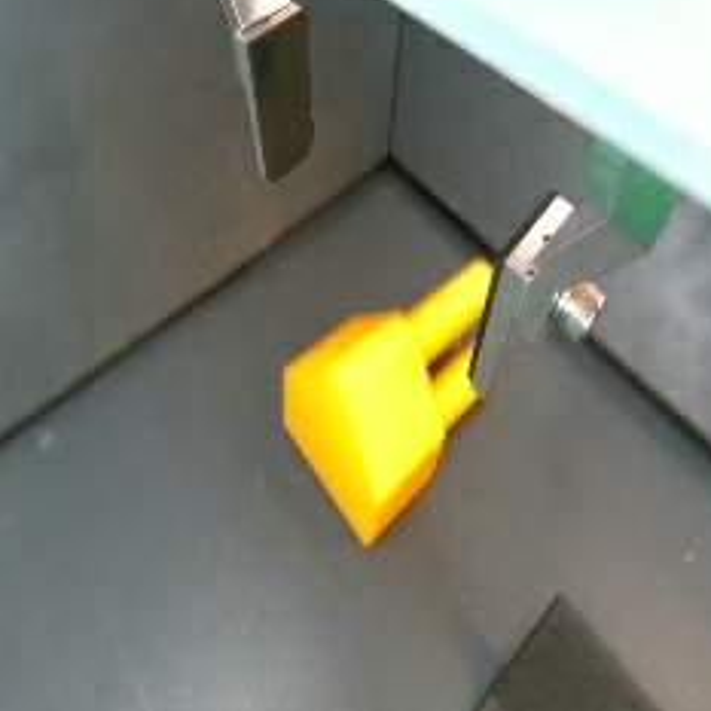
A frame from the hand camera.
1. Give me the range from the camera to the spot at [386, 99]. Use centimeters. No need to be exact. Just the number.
32
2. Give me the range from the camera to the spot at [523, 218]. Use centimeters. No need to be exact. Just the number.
28
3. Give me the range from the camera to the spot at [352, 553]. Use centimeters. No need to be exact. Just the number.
21
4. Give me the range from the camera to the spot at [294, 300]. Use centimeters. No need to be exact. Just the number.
28
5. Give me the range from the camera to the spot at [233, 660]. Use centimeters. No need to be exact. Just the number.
19
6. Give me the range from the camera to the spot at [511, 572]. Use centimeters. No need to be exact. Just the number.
21
